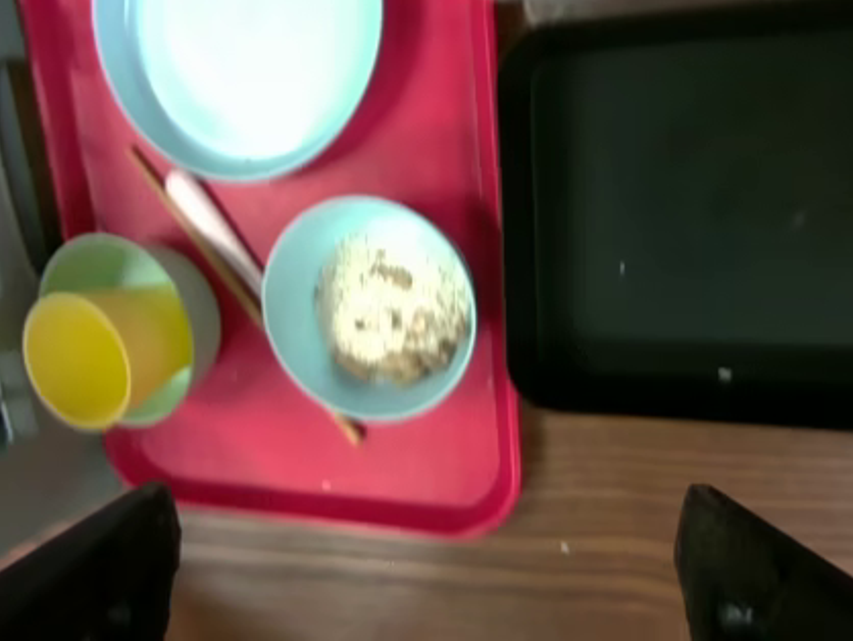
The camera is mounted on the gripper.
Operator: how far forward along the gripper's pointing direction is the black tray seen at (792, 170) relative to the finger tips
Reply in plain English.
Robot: About 9.0 inches, forward only.
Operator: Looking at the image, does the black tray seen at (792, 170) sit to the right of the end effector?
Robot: yes
